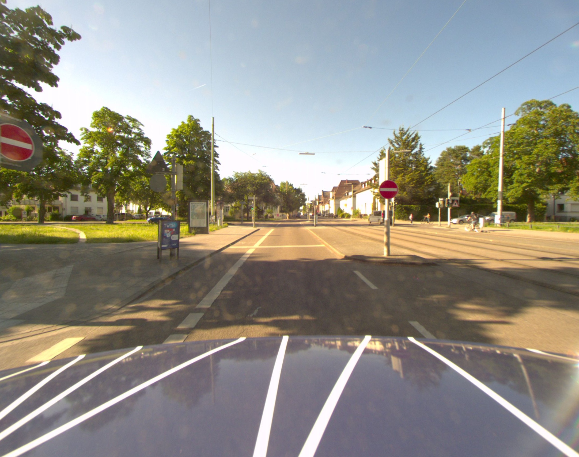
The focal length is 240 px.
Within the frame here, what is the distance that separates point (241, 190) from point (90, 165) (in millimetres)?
21538

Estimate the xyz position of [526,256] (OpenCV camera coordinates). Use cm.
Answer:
(853, 98, 897)

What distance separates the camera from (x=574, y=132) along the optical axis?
74.8ft

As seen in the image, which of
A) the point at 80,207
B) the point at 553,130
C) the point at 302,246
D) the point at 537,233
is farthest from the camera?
the point at 80,207

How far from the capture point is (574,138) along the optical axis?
25.1 metres

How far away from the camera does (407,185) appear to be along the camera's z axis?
4358 cm

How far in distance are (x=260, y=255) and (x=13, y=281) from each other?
6.71 meters

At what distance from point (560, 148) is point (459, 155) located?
37.5 meters

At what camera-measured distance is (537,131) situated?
1042 inches

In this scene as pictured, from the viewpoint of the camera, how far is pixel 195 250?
10.5 metres

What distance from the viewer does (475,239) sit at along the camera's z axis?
45.0ft

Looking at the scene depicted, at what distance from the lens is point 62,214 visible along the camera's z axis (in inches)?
2034

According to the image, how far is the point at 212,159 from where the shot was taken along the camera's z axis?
96.6 feet

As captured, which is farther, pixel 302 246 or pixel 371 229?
pixel 371 229

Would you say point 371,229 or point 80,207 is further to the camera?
point 80,207

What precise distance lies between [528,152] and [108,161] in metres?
47.8

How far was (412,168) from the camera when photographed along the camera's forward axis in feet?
136

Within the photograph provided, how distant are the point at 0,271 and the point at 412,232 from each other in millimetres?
21715

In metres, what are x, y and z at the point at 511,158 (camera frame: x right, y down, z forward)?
(23.11, -7.32, 25.31)

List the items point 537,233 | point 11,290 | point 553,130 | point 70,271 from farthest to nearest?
point 553,130 > point 537,233 > point 70,271 > point 11,290

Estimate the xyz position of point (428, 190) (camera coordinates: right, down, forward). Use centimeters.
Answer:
(2860, -787, 5035)

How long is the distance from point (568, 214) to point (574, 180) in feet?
104

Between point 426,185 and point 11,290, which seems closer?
point 11,290
